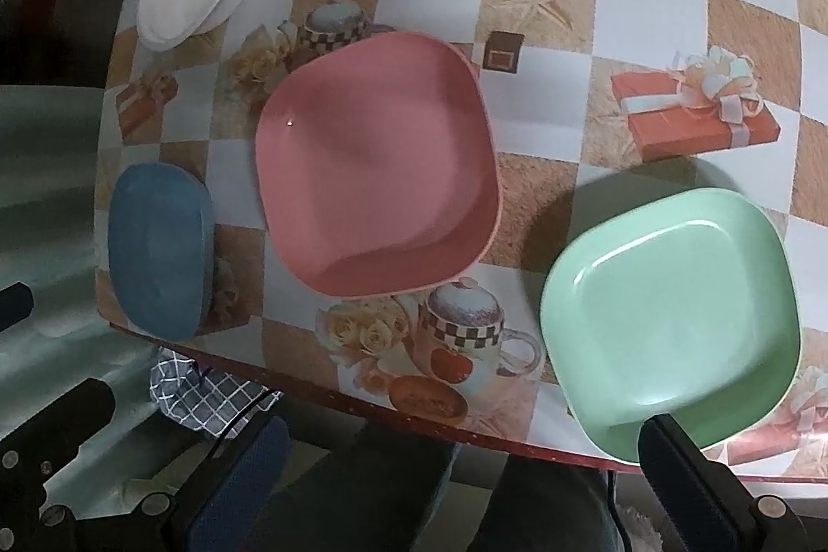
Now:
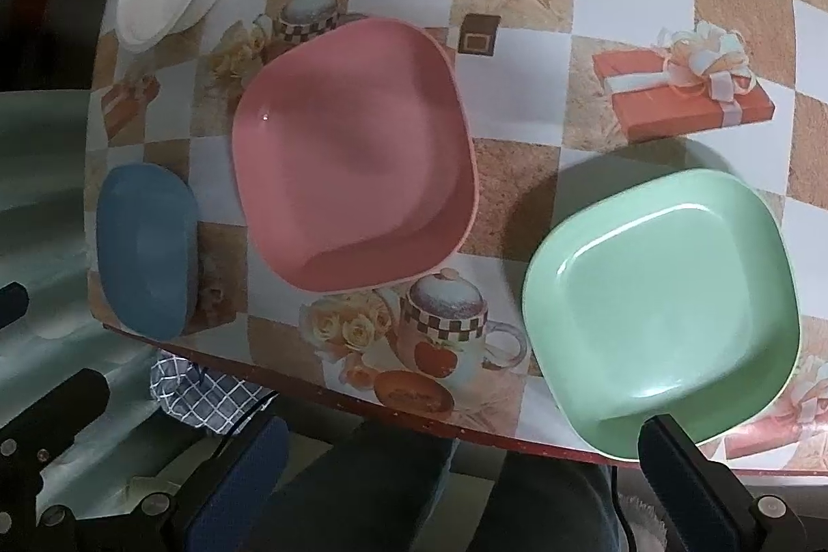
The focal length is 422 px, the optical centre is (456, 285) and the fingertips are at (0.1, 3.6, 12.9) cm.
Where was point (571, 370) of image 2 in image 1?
[583, 377]
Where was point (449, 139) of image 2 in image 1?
[473, 152]
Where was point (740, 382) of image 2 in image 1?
[743, 391]
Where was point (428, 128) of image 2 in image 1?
[452, 140]
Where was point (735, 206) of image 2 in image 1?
[742, 223]
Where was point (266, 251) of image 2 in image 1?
[286, 255]
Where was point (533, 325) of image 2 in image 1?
[550, 334]
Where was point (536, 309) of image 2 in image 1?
[553, 318]
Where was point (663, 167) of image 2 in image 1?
[675, 185]
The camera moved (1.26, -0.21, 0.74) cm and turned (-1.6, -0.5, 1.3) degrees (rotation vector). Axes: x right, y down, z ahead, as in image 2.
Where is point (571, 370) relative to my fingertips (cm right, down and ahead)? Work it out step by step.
Same point in image 1: (583, 377)
Lens distortion: too large to triangulate
Depth ≈ 22.0 cm
Right of the camera ≈ 6.2 cm
Down from the camera ≈ 4.6 cm
From the fingertips = (right, down, depth) - fingertips = (6.2, 4.6, 22.0) - (0.1, 3.6, 12.9) = (6.1, 1.0, 9.1) cm
Would closing now pinch that exact spot? no
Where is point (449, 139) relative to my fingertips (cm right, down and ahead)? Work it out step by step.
Same point in image 1: (473, 152)
Lens distortion: small
Without the rotation = (473, 152) rotated by (1.6, 0.5, -1.3) degrees = (474, 138)
Disparity in x = 474 - 449 = 25 px
Pixels from centre = 474 - 456 = 18 px
Depth = (focal length * move right - pixels from centre * move ahead) / disparity = (422 * 1.26 - 18 * 0.74) / 25 = (531.72 - 13.32) / 25 = 518.4 / 25 = 20.7 cm
Right of the camera ≈ -0.4 cm
Down from the camera ≈ -7.5 cm
From the fingertips = (right, down, depth) - fingertips = (-0.4, -7.5, 20.7) - (0.1, 3.6, 12.9) = (-0.5, -11.1, 7.8) cm
Would closing now pinch that exact spot? no
